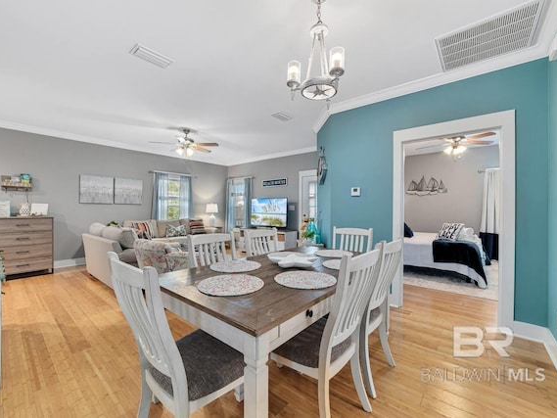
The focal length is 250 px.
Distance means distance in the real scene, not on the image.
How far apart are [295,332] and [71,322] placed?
2672 millimetres

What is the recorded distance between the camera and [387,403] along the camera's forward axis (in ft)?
4.92

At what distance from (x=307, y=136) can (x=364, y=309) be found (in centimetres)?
404

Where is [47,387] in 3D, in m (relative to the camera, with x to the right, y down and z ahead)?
(-1.53, 1.18, 1.65)

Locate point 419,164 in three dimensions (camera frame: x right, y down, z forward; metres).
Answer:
(3.68, -1.15, 6.47)

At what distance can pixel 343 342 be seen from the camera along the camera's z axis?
1.39 m

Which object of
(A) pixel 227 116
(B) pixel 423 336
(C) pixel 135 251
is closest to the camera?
(B) pixel 423 336

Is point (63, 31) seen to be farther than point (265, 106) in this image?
No

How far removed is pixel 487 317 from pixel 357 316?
2246 millimetres

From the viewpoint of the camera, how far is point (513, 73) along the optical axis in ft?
7.57

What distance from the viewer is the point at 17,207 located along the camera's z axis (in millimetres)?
4338

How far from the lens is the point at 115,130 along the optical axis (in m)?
4.56

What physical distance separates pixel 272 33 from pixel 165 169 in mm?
5220

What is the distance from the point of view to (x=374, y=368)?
1841 millimetres

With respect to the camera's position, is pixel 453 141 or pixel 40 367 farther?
pixel 453 141

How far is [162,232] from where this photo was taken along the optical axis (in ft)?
19.0

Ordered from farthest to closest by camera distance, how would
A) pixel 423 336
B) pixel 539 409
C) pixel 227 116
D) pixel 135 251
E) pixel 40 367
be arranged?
pixel 227 116 → pixel 135 251 → pixel 423 336 → pixel 40 367 → pixel 539 409

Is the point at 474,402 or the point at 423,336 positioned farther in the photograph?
the point at 423,336

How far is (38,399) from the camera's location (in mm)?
1536

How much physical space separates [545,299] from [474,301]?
0.98 metres

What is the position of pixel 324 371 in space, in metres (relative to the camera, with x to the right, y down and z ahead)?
(0.22, 0.77, 1.17)

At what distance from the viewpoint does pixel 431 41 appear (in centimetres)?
212

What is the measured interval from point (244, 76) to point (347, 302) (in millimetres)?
2508
